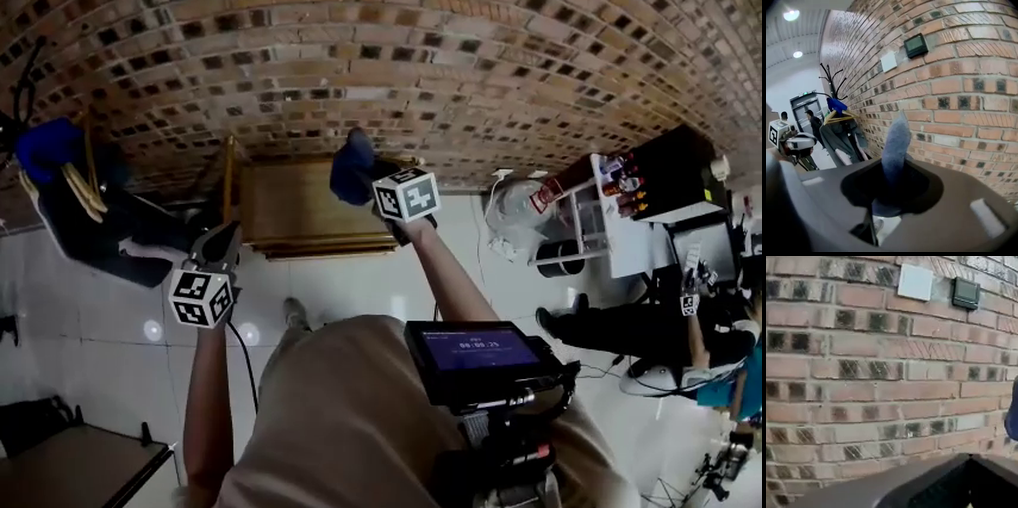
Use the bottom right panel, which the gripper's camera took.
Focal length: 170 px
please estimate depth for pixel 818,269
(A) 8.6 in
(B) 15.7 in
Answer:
(B) 15.7 in
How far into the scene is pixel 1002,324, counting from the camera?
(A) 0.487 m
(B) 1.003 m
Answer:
(A) 0.487 m
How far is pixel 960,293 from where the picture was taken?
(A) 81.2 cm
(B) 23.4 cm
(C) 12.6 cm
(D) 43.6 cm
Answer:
(D) 43.6 cm
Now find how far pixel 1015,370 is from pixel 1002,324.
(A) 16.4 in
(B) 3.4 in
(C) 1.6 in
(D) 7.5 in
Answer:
(D) 7.5 in
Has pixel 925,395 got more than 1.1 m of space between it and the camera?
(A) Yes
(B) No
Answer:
(B) No
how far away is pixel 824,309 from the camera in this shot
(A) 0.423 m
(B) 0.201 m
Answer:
(A) 0.423 m
